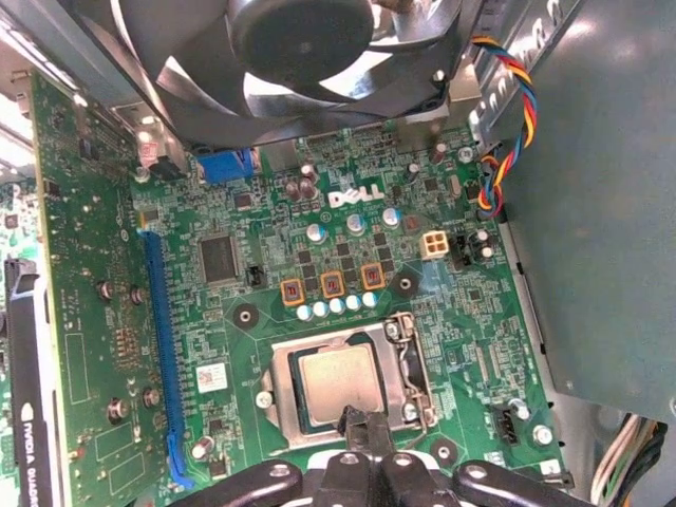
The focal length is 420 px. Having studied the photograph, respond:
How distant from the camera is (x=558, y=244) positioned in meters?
0.169

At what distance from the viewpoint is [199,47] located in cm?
11.2

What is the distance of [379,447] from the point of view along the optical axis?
0.395ft

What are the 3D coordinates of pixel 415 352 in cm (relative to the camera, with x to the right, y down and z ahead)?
(3.5, 4.2, 18.8)

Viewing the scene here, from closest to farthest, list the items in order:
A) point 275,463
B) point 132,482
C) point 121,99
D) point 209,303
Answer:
point 275,463 → point 132,482 → point 121,99 → point 209,303

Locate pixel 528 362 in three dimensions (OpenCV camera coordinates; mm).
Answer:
(86, 47, 188)

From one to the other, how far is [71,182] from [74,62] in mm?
41

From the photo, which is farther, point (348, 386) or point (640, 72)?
point (348, 386)

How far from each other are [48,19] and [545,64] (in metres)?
0.164

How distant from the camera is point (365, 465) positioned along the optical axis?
3.85 inches

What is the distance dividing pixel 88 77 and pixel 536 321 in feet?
0.700

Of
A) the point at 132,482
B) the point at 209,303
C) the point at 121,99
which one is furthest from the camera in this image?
the point at 209,303

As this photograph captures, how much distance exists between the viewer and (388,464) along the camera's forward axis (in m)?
0.102

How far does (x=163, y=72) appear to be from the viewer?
119mm

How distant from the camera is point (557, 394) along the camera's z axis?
0.194 m

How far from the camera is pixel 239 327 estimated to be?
0.634 ft

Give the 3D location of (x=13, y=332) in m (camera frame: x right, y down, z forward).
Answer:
(-0.098, 0.022, 0.124)

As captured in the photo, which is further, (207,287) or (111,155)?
(207,287)

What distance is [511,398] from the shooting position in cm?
18.5

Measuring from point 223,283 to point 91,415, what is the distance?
81 millimetres

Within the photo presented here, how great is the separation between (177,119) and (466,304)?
5.60 inches

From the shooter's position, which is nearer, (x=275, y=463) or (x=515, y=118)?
(x=275, y=463)

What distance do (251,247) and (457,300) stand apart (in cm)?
10.0
